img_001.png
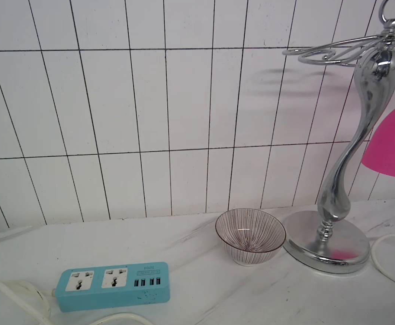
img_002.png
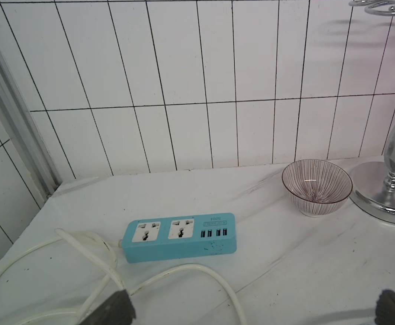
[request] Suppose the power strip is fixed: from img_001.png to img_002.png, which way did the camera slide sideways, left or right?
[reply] left
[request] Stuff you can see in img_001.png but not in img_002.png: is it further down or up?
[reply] up
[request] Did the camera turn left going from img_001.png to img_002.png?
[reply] yes
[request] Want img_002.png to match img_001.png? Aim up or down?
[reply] up
